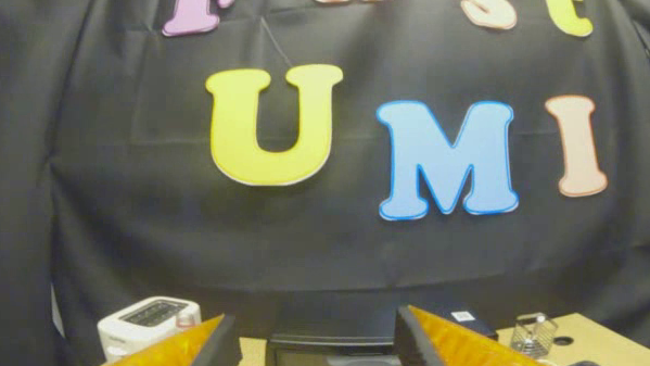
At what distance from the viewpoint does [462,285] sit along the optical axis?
764mm

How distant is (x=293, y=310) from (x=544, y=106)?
85.8 cm

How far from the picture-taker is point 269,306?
800mm

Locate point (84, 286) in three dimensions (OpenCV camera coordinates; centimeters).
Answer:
(-70.5, 36.5, 81.0)

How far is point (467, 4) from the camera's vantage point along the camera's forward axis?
0.854 metres

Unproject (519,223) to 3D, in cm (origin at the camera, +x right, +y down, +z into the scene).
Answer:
(48.8, 12.1, 77.2)

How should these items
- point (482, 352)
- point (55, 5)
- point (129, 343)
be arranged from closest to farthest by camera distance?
point (482, 352)
point (129, 343)
point (55, 5)

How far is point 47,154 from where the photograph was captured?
78.1 centimetres

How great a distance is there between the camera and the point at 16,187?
65.9cm

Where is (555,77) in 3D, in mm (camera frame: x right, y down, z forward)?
(689, -336, 821)

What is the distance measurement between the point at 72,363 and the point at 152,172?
0.782 metres

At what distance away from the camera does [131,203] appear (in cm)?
81.7

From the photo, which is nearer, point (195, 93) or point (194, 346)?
point (194, 346)

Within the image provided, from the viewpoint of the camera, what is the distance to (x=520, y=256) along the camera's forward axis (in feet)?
2.500

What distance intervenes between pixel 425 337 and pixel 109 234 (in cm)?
94.2

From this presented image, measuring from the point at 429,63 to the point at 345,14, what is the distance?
0.287 meters

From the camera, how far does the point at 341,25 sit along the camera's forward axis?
87.0 cm

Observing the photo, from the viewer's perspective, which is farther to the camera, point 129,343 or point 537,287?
point 537,287

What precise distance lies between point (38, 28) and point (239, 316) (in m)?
1.137

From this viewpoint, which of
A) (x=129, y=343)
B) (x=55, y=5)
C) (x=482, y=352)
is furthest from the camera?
(x=55, y=5)

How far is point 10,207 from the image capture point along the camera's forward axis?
0.628 meters

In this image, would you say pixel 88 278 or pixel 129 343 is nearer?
pixel 129 343

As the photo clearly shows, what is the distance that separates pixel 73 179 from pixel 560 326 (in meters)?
1.419
